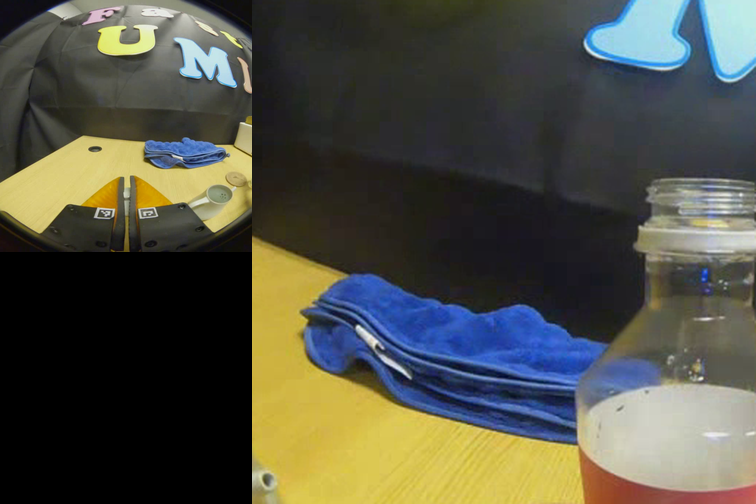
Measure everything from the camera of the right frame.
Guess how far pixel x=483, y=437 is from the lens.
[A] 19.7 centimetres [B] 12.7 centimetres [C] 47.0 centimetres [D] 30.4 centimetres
D

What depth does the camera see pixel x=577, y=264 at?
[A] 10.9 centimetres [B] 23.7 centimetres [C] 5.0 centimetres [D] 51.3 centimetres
D

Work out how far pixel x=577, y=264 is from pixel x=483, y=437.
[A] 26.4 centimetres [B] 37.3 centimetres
A

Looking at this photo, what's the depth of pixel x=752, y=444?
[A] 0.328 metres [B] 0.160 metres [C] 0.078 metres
C

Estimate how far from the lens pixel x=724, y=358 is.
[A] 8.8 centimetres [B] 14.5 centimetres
A

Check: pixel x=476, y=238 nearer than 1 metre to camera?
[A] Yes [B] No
A

